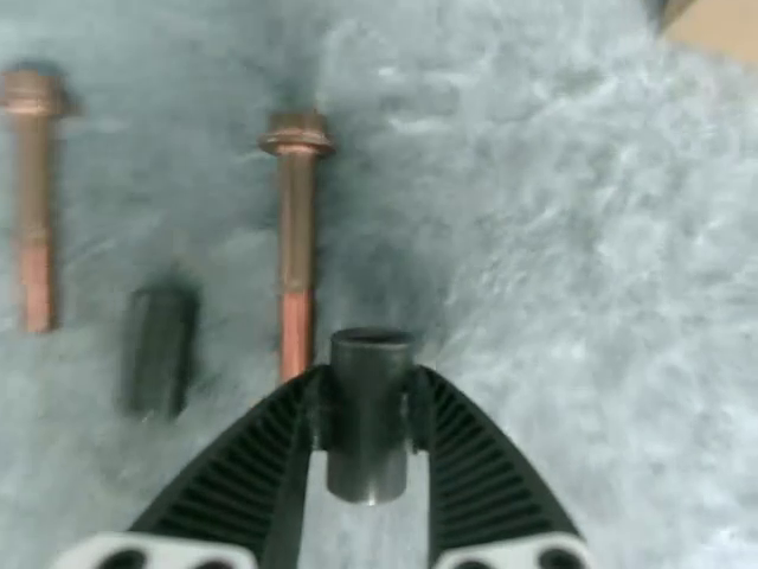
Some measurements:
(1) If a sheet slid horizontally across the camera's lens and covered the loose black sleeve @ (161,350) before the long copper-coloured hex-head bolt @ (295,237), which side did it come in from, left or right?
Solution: left
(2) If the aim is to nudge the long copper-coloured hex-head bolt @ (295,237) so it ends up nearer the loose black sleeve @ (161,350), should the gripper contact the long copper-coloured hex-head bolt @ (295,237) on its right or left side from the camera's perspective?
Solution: right
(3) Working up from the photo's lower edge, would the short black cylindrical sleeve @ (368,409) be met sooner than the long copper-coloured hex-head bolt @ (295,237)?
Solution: yes
